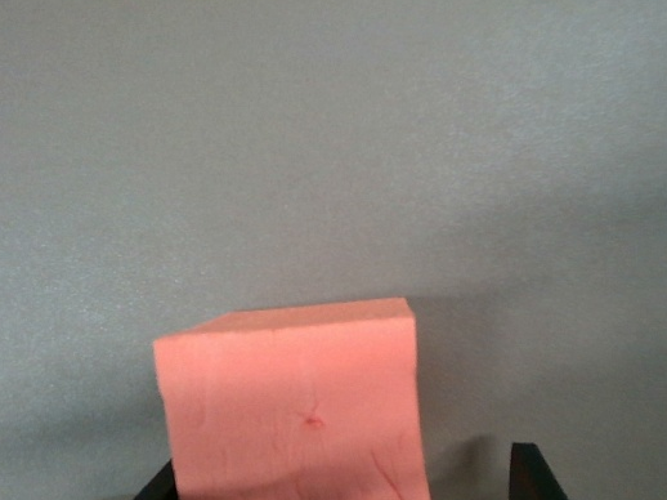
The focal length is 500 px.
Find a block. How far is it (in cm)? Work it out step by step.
Location: (292, 418)
Opposite edges: (173, 464), (420, 439)
Size in pixels = √((420 − 173)² + (464 − 439)²) = 248 px
Physical size ≈ 5.6 cm
Depth = focal length × physical size / size in pixels = 500 × 5.6 / 248 = 11.3 cm
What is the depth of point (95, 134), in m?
0.16
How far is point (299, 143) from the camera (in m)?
0.17
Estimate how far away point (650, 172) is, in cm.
16.6
